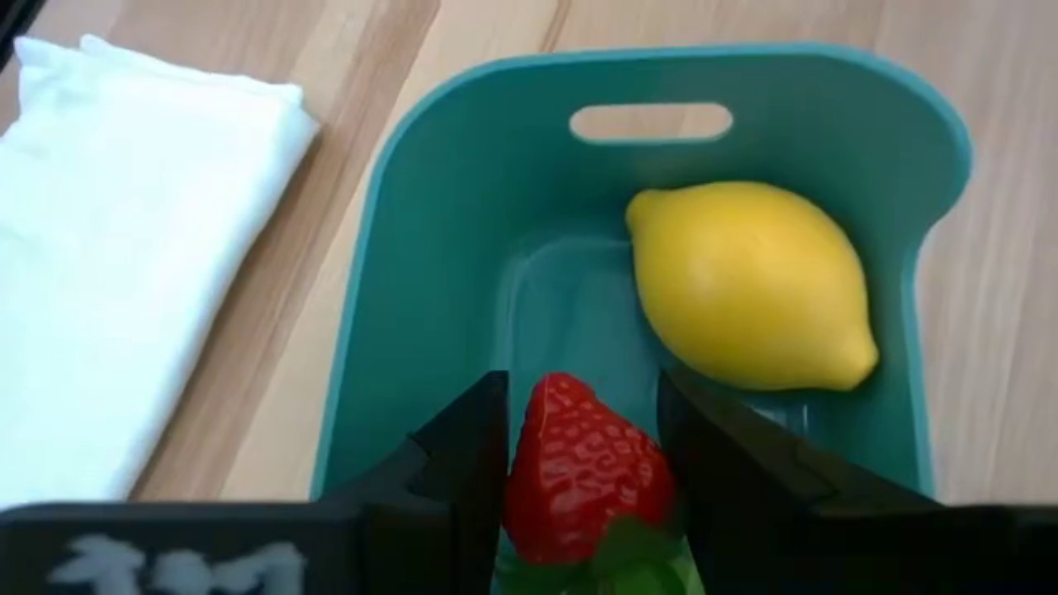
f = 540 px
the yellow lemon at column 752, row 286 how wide 44 mm.
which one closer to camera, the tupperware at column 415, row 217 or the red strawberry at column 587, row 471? The red strawberry.
